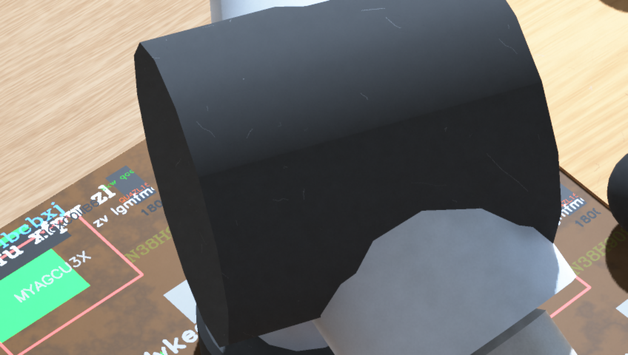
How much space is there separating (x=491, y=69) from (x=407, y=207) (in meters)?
0.045

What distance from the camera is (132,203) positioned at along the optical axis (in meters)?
1.200

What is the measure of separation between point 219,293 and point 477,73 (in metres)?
0.095

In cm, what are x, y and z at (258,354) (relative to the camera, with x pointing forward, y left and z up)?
(107.0, 3.0, -9.8)

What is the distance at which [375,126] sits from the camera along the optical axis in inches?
20.99

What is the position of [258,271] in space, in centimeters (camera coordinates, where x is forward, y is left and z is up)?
(53.4, 1.5, -2.6)

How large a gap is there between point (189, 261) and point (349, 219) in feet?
0.235

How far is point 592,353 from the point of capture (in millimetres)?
1105

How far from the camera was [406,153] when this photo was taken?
21.09 inches

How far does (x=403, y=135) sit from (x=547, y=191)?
4.7 centimetres

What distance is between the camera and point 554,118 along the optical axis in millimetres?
1232

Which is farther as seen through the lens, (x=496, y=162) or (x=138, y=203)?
(x=138, y=203)

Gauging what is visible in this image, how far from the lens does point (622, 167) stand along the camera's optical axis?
1.135 m

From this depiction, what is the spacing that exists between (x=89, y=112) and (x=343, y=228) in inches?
68.59

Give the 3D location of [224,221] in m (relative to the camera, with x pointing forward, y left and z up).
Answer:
(0.526, 0.024, -0.012)

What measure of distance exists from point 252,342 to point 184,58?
0.548 m

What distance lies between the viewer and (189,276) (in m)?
0.598

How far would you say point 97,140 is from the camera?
222.3cm

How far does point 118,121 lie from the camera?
2242 millimetres
